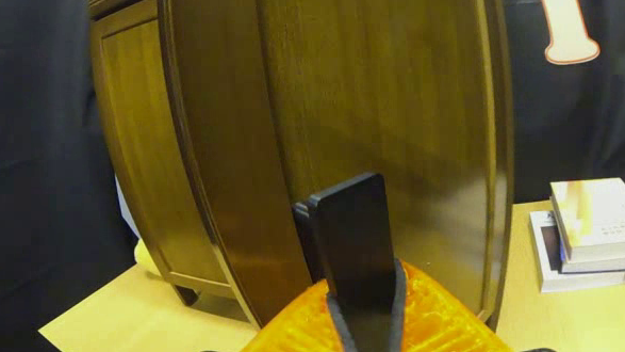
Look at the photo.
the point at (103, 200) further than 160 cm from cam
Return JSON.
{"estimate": false}
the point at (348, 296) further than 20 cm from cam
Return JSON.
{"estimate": false}
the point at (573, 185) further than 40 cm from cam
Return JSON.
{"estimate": true}
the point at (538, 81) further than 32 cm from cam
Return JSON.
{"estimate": true}
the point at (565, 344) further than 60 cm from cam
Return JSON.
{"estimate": false}
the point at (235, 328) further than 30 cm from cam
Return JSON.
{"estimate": true}
